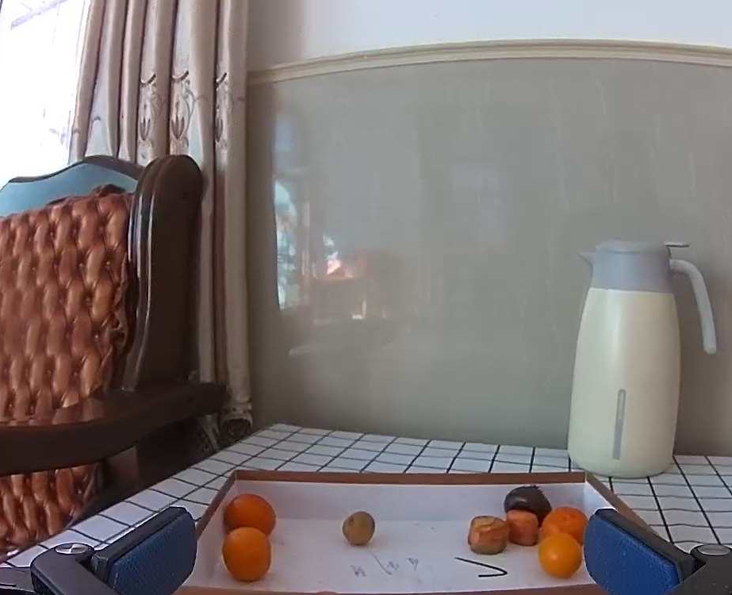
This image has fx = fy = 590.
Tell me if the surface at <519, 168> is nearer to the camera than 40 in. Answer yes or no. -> yes
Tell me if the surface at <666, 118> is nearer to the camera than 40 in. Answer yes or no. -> yes
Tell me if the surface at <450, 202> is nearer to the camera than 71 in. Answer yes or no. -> yes
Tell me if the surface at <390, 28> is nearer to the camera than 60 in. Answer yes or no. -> yes
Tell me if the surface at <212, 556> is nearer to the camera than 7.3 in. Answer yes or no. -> no
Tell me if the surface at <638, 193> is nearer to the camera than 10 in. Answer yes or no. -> no
